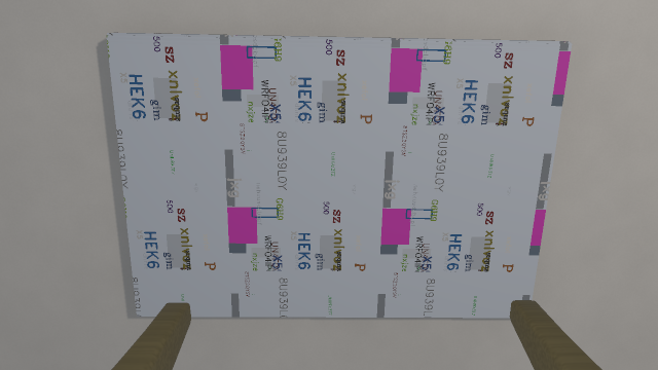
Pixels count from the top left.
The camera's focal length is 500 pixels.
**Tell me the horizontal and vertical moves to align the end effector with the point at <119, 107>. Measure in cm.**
10.0 cm left; 1.6 cm up

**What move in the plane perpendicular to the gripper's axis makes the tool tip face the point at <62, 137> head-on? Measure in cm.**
13.4 cm left; 0.0 cm up

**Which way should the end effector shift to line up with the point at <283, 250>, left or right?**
left

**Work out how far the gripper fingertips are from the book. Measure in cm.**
13.8 cm

